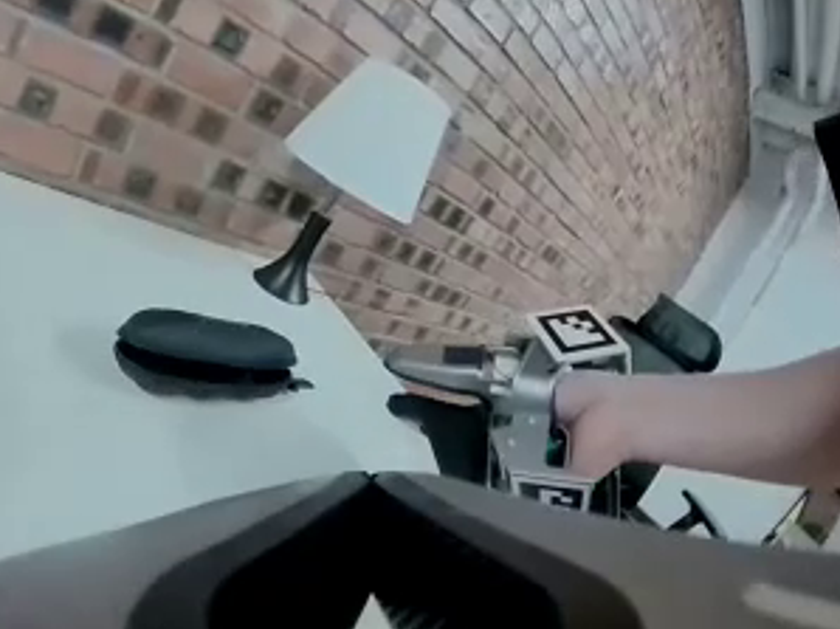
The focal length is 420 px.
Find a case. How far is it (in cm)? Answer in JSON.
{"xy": [201, 351], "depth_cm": 34.6}
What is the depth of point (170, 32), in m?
0.50
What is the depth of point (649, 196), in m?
1.48
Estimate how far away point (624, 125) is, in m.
1.15
